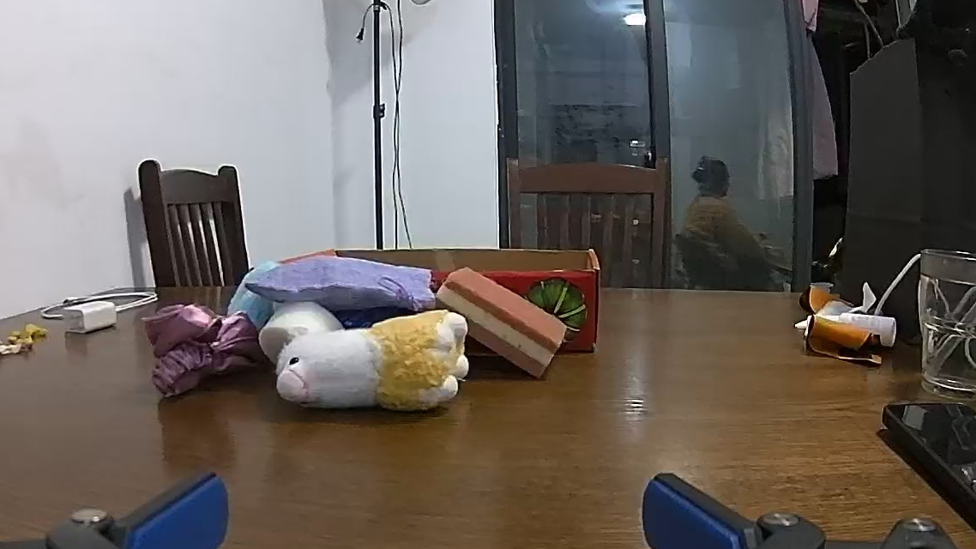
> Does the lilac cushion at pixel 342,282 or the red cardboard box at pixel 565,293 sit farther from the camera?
The red cardboard box
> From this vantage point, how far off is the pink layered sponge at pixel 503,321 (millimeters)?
About 468 mm
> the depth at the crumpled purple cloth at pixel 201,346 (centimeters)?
About 43.5 cm
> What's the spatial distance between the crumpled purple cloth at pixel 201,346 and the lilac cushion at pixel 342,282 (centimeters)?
About 11.3 cm
